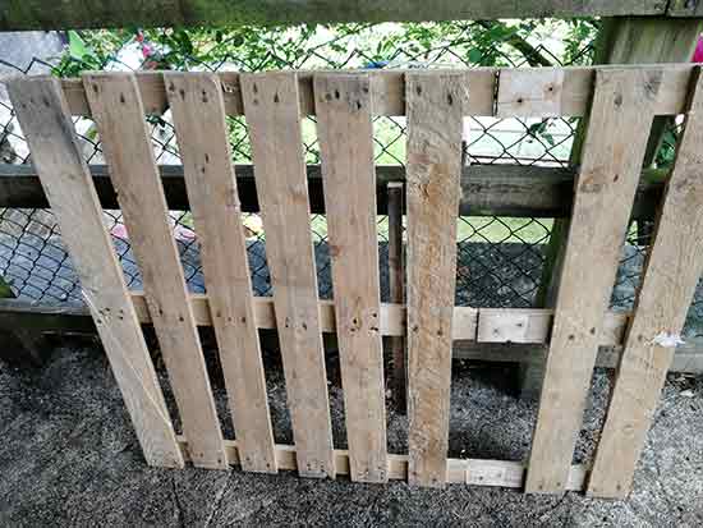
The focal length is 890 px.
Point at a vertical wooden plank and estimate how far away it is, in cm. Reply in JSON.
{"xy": [591, 264], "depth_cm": 173.5}
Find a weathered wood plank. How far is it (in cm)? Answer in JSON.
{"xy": [381, 91], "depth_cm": 159.6}
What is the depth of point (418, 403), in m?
2.026
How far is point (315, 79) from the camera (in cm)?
158.3
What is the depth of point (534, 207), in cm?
184.7
